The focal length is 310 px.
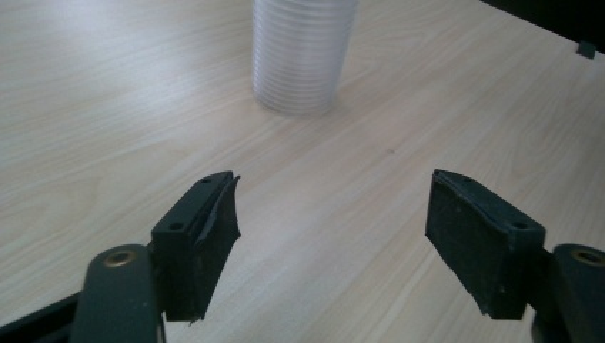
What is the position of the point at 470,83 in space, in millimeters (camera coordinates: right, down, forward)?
(172, -91, 317)

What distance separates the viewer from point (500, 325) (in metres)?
0.165

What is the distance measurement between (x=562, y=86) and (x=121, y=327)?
1.471 feet

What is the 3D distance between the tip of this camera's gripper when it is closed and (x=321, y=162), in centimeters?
10.7

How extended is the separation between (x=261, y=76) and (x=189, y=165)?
8.4 cm

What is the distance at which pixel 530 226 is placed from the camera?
0.218 feet

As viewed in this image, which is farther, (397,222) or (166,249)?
(397,222)

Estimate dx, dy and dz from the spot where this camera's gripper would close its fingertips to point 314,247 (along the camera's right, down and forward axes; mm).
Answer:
(-3, 36, 65)

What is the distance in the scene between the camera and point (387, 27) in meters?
0.372

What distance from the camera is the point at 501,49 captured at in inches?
14.90

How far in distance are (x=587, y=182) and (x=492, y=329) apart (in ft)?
0.557

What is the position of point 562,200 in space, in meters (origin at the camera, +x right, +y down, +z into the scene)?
(0.194, 0.022, 0.230)

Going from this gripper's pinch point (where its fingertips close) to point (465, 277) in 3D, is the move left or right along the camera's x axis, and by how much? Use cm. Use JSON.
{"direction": "right", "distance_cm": 3.3}

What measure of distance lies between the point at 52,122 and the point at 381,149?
0.765 ft

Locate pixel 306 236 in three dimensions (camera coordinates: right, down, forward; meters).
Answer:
(0.002, 0.038, 0.182)

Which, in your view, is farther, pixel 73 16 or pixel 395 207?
pixel 73 16

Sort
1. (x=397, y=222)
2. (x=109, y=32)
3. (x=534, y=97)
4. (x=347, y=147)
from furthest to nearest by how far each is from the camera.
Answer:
(x=534, y=97), (x=109, y=32), (x=347, y=147), (x=397, y=222)

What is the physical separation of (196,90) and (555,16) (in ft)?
1.785

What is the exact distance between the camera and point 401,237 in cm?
19.0

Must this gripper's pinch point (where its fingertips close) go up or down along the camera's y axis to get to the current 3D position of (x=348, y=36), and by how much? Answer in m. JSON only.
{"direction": "up", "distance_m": 0.103}

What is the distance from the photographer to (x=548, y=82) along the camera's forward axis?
34.3cm

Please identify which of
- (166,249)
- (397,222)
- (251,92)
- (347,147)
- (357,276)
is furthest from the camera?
(251,92)

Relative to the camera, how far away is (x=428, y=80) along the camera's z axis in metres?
0.309

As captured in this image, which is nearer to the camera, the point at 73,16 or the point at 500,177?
the point at 500,177

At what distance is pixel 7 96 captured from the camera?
0.715 feet

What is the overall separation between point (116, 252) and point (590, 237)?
278 mm

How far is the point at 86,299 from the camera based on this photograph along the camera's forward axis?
5.6 centimetres
